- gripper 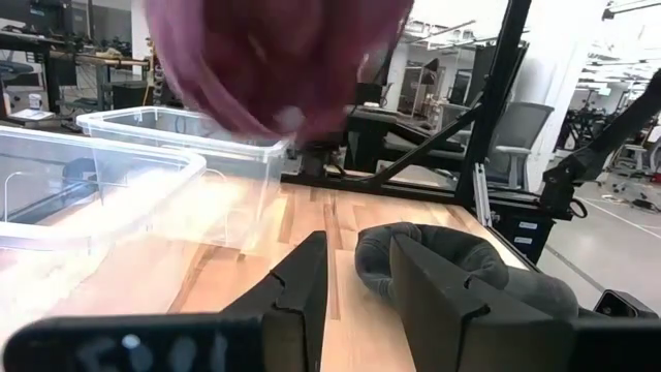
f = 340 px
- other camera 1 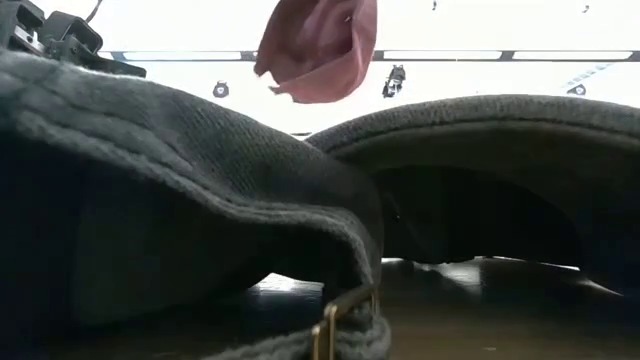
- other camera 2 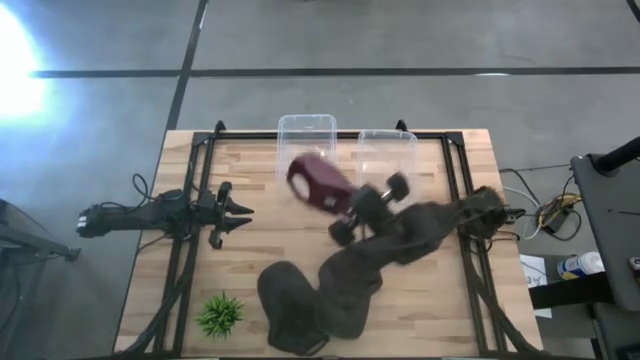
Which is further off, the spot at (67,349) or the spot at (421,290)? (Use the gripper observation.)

The spot at (421,290).

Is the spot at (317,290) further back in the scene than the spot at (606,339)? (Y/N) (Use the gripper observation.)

Y.

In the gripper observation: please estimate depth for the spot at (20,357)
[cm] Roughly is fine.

4 cm.

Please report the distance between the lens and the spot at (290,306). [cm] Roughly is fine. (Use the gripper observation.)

6 cm.

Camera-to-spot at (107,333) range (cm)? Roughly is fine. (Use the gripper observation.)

4 cm.

